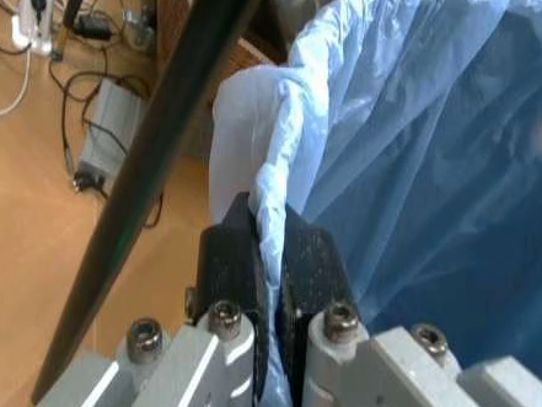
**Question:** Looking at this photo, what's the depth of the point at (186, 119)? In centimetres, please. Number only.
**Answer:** 36.9

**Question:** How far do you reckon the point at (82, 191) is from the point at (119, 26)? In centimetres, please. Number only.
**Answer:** 53.8

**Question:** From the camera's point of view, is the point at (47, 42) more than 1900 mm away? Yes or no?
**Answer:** no

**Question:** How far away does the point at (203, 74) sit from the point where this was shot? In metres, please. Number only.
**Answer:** 0.347

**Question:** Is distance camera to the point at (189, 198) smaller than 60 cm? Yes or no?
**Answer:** no

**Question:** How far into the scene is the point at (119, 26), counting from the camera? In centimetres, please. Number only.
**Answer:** 126.2

